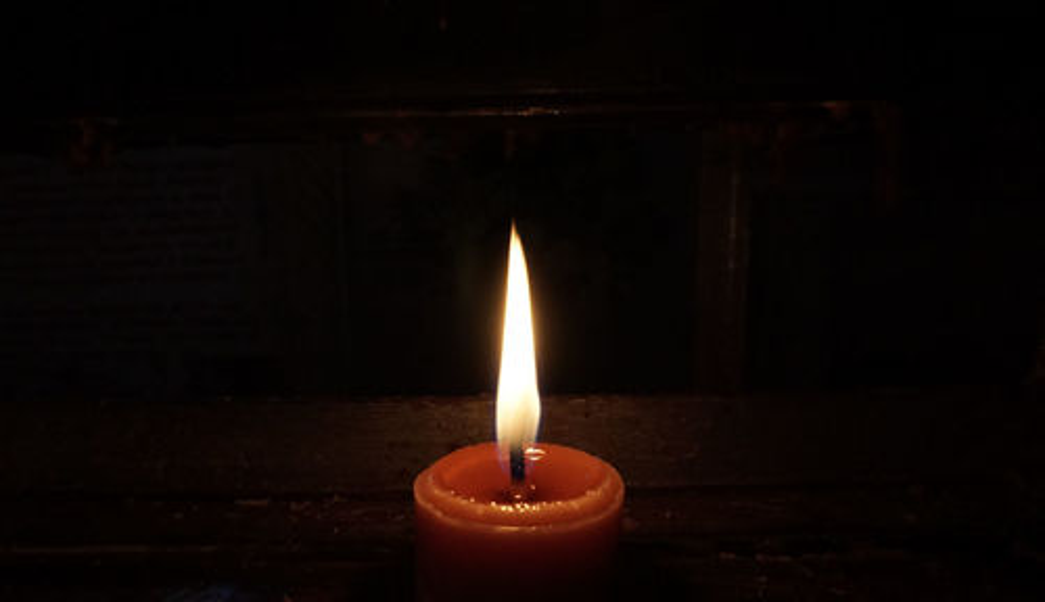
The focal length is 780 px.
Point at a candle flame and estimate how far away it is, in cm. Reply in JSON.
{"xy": [517, 362], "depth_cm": 19.2}
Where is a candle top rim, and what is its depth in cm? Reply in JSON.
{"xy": [485, 479], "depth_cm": 18.3}
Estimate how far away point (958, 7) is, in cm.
23.5
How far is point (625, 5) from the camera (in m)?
0.237
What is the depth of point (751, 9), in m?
0.237
